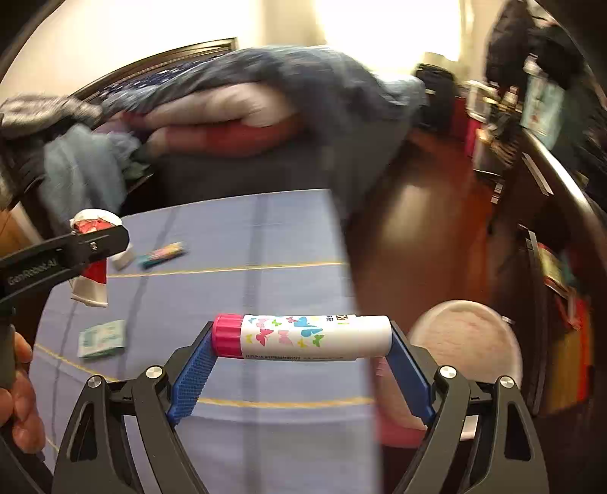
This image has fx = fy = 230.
In this picture, how far from the camera is the point at (274,323)?
=> Approximately 101 mm
Which of the point at (439,225) and the point at (405,442) is the camera farther from?
=> The point at (439,225)
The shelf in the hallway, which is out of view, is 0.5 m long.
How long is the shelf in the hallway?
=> The shelf in the hallway is 0.5 m long.
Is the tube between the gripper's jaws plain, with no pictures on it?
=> No, it is decorated with colourful butterflies.
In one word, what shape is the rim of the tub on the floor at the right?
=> Round
Can you measure the point at (294,208) to the round white-rimmed bin at (466,333)?
=> Approximately 391 mm
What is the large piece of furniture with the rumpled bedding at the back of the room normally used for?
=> It is normally used for sleeping on.
